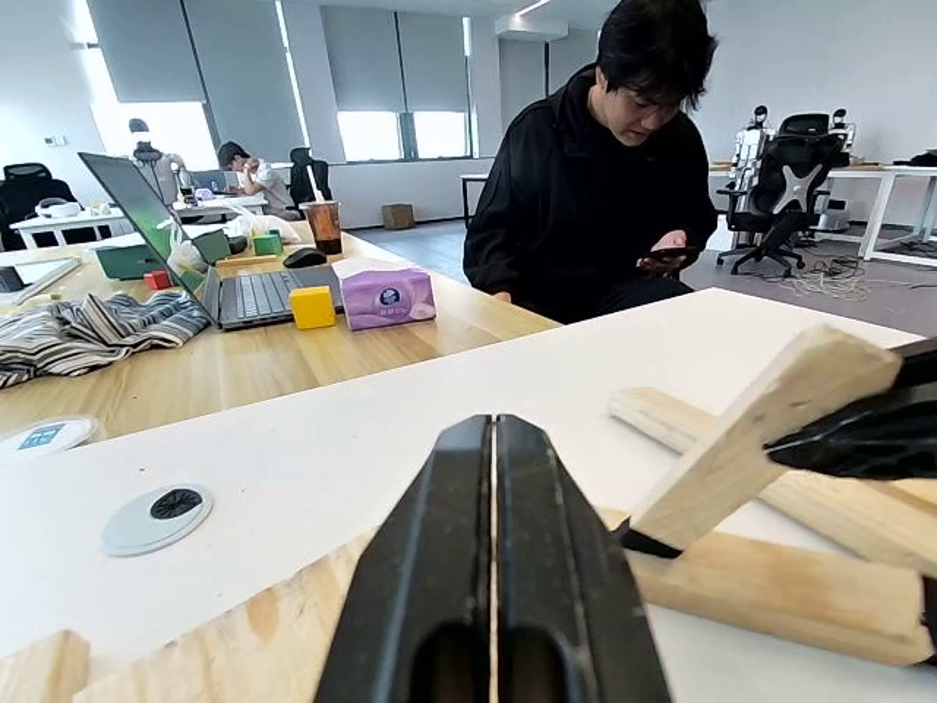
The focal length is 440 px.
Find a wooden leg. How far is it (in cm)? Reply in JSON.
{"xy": [827, 369], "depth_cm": 12.2}
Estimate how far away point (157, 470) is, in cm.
30.9
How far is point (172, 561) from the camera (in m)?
0.238
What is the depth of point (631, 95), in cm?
80.7
